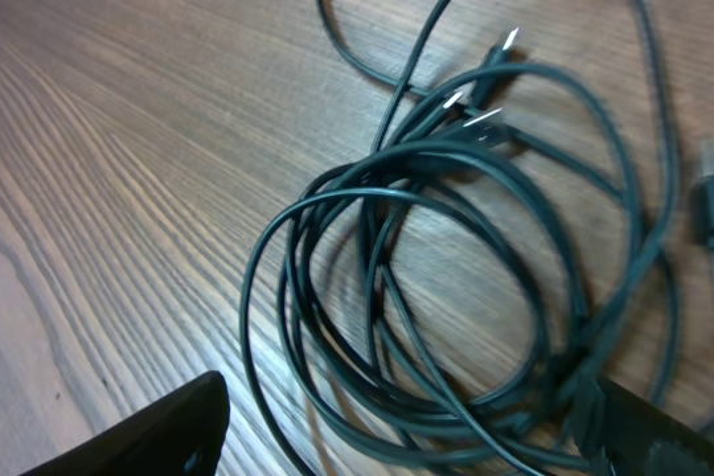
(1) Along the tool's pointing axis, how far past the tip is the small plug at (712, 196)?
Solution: That'd be 1.8 in.
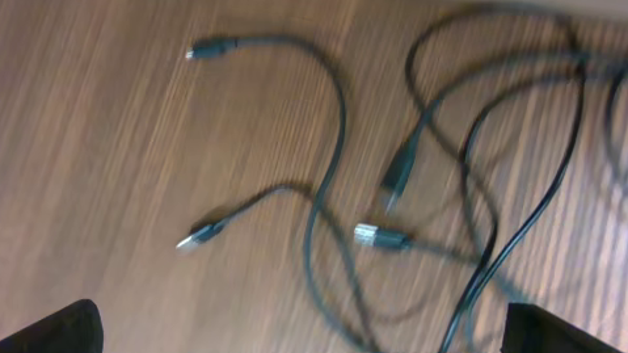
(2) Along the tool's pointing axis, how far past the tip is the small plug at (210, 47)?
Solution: That'd be 9.7 in.
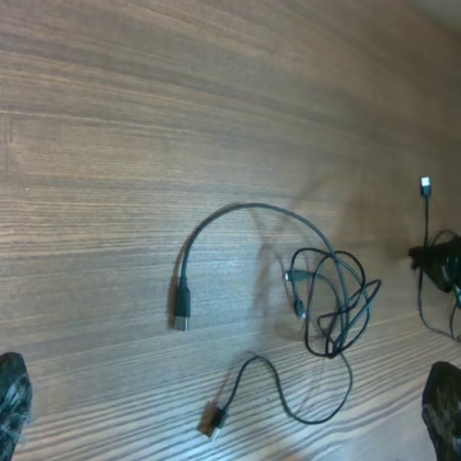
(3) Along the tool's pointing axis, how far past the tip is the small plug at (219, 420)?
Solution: That'd be 8.5 in.
